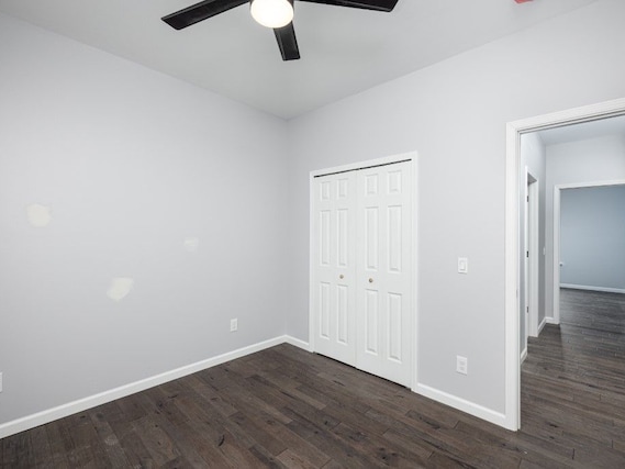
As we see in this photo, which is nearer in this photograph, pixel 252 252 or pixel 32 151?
pixel 32 151

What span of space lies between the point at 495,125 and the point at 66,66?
3.23 m

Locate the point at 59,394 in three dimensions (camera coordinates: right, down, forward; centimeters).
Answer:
(-187, 119, 230)

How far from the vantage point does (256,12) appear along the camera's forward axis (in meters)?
1.51

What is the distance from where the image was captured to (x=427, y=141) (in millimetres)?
2595

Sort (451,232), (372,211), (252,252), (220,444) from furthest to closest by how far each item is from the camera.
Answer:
(252,252) > (372,211) > (451,232) > (220,444)

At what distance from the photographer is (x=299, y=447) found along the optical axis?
1984mm

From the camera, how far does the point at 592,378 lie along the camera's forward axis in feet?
9.35

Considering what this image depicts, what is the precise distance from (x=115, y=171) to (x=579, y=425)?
4015 mm

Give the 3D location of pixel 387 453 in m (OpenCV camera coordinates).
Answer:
(0.47, 1.37, 1.91)

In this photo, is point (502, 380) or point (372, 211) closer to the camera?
point (502, 380)

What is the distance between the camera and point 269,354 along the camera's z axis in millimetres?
3497

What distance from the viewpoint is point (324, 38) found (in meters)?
2.28

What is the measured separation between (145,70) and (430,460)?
12.0ft

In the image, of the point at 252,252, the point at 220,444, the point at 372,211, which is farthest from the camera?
the point at 252,252

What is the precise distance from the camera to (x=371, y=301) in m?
3.03

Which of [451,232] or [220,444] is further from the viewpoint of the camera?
[451,232]

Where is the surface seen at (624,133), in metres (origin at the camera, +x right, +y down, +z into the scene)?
(4.31, -1.40, 4.15)

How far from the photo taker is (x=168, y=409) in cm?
243

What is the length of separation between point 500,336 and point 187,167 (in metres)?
3.04

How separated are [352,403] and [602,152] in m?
4.99

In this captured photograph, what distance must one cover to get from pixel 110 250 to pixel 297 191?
2038 mm

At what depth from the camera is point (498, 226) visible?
2210mm
